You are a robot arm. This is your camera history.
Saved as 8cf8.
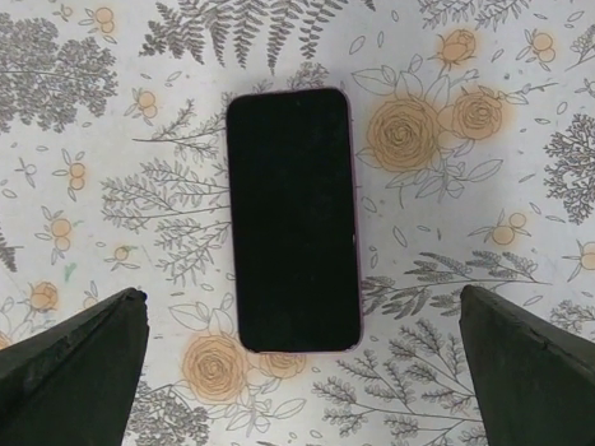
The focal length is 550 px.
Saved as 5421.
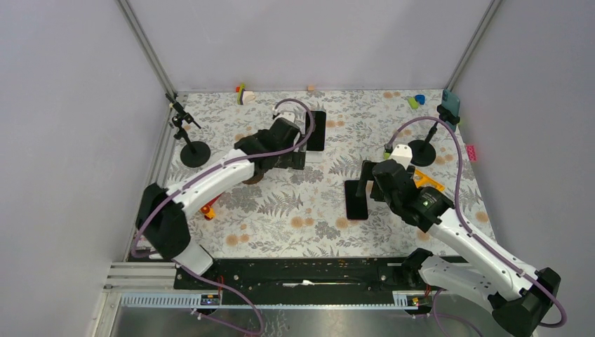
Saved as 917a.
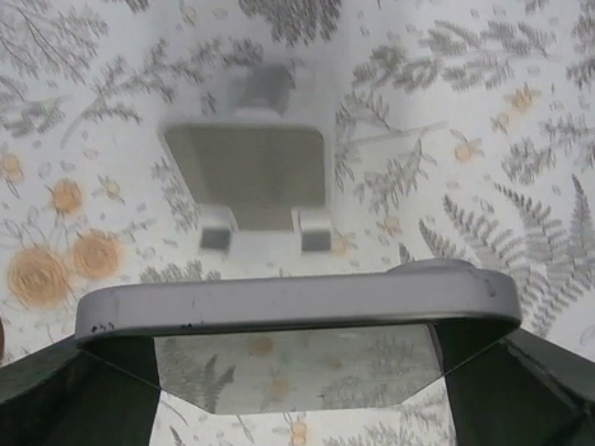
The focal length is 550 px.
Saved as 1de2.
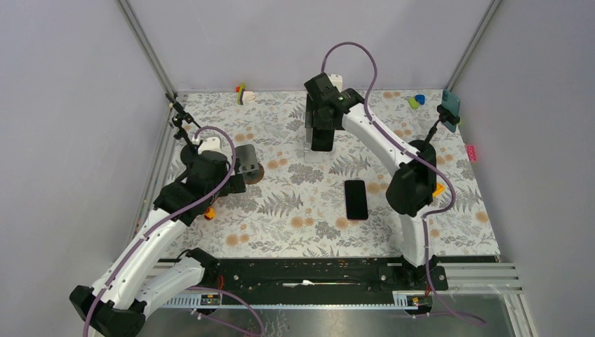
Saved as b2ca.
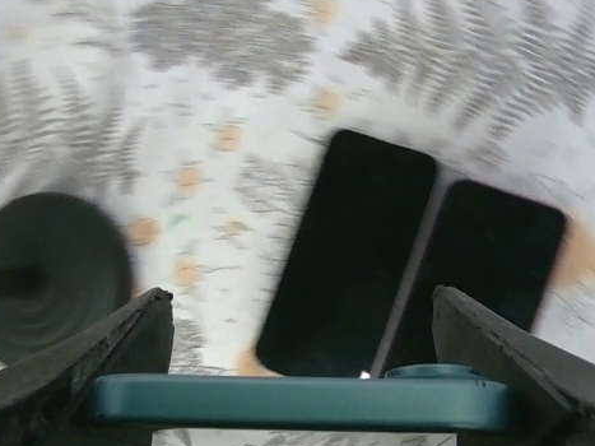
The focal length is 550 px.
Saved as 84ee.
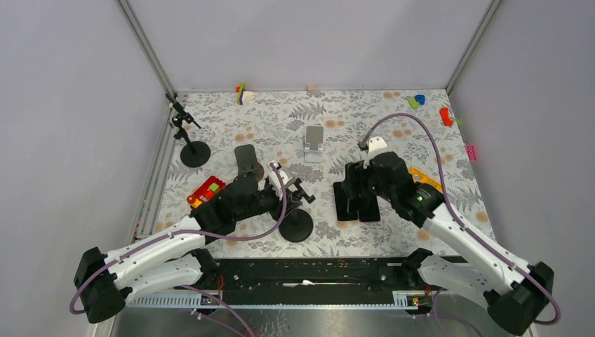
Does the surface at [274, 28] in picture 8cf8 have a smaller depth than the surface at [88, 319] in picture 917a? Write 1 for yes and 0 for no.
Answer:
0
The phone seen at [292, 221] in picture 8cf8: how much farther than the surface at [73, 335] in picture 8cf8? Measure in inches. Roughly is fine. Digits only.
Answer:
8
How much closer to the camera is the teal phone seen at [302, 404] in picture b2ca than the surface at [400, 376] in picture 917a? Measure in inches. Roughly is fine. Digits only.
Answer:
2
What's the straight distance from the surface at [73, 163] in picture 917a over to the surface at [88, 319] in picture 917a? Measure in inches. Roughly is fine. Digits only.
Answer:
10
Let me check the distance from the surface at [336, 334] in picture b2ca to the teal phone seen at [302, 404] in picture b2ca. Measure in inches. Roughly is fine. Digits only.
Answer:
9
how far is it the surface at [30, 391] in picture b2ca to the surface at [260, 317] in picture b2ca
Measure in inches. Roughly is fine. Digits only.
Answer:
10
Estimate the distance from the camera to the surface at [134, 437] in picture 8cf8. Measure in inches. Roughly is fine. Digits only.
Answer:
13
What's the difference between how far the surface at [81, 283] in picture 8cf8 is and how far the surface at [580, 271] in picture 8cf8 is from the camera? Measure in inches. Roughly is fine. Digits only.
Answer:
2
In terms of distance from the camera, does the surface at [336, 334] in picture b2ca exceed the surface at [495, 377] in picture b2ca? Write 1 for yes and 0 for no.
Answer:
1
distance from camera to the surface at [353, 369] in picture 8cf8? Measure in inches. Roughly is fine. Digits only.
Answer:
12
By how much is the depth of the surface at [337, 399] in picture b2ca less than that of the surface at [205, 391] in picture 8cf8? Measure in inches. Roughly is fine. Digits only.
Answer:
9
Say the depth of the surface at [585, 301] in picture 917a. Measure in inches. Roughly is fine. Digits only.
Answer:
12
